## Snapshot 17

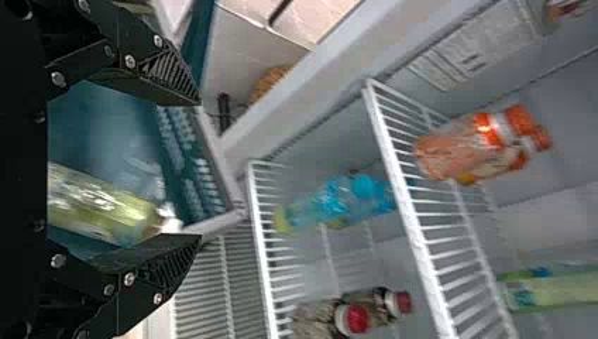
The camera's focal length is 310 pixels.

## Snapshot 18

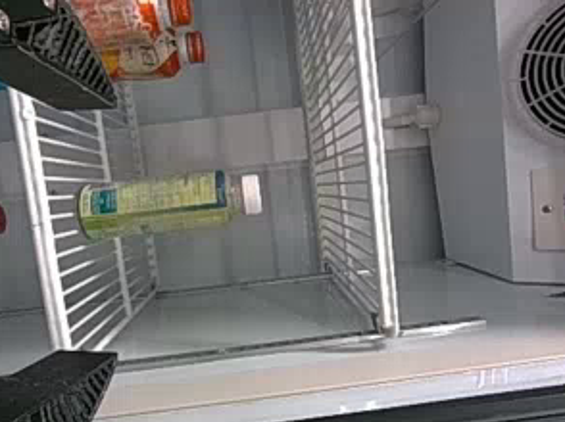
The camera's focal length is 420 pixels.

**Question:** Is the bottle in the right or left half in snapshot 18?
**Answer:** Left.

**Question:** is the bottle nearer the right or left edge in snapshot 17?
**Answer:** Right.

